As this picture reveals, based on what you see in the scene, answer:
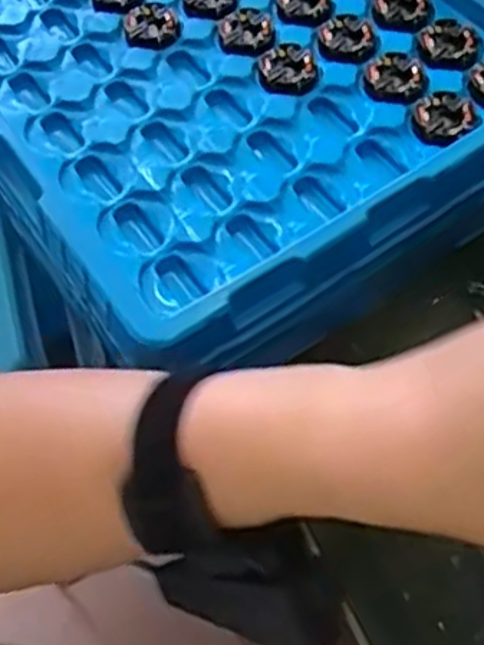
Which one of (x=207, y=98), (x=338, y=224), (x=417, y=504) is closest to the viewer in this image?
(x=417, y=504)

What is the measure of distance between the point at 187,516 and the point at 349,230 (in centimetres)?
14.9

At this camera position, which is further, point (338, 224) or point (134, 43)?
point (134, 43)

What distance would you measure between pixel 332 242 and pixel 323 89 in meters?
0.108

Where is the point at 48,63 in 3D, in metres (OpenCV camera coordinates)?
(-0.109, -0.145, 0.449)

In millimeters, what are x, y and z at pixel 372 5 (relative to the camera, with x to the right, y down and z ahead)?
(73, -178, 452)

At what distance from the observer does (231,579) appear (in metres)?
0.304

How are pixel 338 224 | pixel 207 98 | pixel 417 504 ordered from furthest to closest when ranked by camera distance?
pixel 207 98
pixel 338 224
pixel 417 504

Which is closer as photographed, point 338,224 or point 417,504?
point 417,504

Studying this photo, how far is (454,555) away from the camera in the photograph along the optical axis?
0.372m

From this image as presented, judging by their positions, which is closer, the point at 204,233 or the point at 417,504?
the point at 417,504

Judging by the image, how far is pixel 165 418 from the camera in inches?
11.25

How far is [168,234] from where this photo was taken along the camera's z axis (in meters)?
0.387

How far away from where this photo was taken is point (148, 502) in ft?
0.939

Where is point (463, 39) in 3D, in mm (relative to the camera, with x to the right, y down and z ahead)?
(118, -151, 435)

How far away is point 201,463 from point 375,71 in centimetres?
24.6

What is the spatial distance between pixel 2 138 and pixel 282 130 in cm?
14.2

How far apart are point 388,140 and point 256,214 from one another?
79mm

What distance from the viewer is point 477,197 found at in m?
0.411

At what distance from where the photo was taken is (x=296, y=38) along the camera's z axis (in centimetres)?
44.1

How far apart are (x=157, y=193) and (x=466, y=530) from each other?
22.0 cm

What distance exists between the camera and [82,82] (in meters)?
0.440

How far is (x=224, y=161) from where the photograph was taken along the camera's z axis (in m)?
0.410
